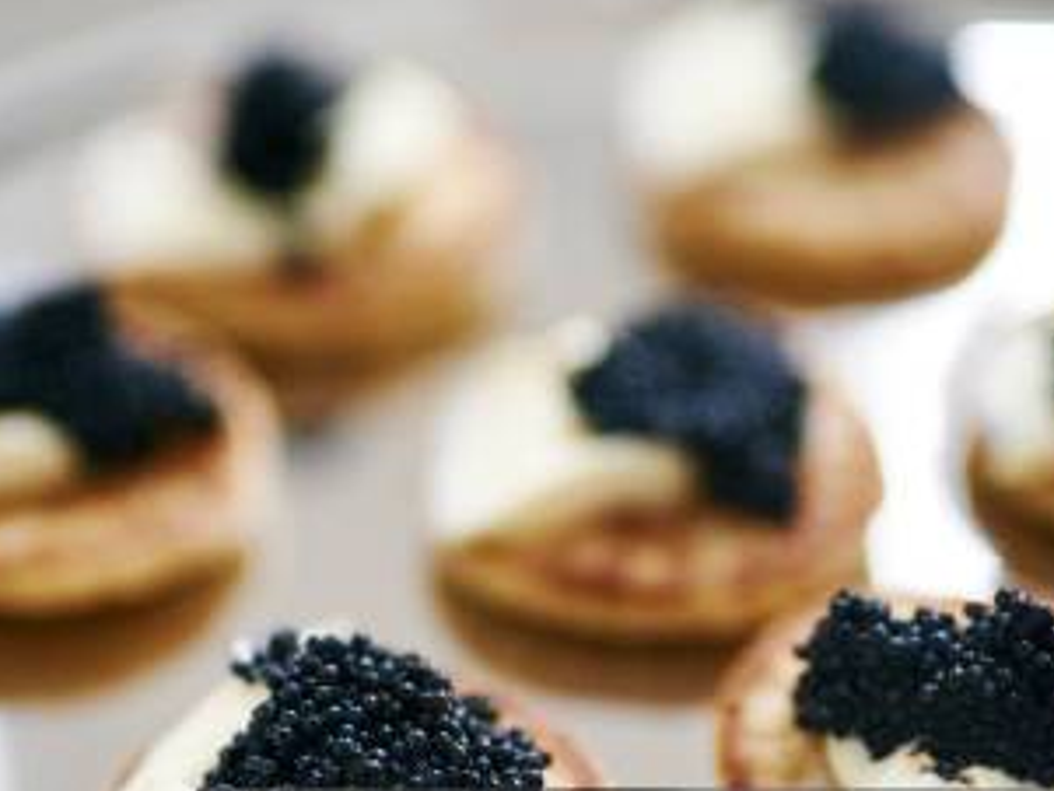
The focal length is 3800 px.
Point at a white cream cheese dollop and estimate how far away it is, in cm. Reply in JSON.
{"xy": [232, 222], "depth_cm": 44.4}
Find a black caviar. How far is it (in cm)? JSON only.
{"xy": [365, 726], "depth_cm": 34.9}
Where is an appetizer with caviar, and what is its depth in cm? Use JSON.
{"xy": [264, 757], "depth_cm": 34.9}
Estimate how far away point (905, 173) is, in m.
0.447
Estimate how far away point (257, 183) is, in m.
0.445
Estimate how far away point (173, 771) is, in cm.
35.9
